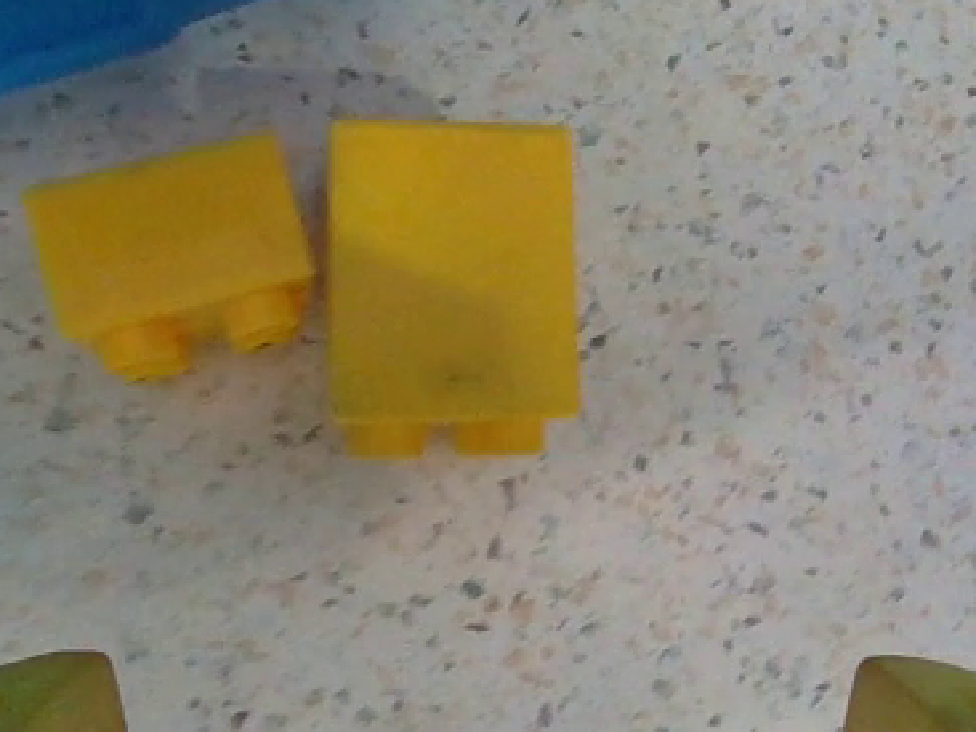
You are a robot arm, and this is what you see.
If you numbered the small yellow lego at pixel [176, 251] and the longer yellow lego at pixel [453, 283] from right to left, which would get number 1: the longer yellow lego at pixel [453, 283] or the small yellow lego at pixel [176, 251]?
the longer yellow lego
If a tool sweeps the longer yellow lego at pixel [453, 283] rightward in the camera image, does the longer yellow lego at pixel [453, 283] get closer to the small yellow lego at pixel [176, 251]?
no
